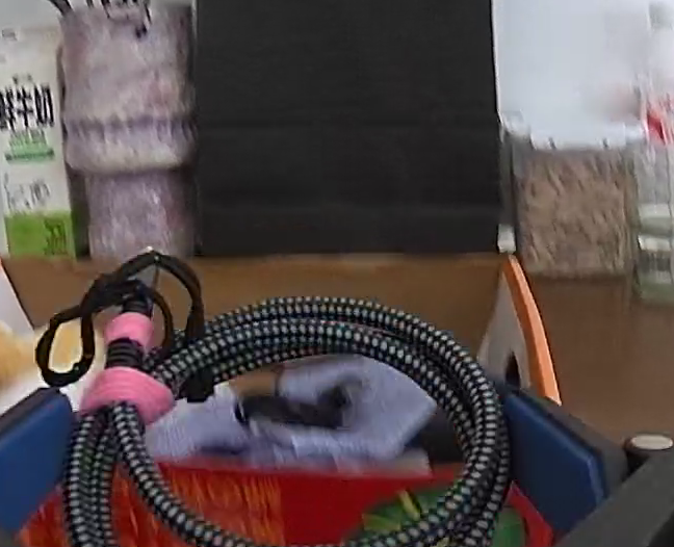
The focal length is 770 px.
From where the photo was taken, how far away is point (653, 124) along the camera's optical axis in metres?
0.612

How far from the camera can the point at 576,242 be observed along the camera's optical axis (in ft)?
2.015

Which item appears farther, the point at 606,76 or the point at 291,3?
the point at 606,76

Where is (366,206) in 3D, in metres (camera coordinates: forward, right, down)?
(0.633, 0.024, -0.055)

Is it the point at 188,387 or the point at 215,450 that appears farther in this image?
the point at 215,450

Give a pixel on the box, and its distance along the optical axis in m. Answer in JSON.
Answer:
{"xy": [288, 516], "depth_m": 0.237}

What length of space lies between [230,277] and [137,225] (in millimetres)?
265

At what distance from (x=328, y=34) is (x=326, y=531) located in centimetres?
46.1

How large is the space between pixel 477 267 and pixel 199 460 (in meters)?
0.244

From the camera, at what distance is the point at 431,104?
59.7 cm

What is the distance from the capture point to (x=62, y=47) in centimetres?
65.6

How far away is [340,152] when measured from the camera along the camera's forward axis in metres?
0.627

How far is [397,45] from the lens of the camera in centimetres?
59.4

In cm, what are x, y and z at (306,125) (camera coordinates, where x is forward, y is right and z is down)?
(62.7, -2.5, -12.1)

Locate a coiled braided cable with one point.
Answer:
[288,443]

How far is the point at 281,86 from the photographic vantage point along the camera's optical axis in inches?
24.57

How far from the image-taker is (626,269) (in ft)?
2.014

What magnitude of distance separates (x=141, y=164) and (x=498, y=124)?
308 millimetres

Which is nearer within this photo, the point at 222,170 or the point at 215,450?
the point at 215,450
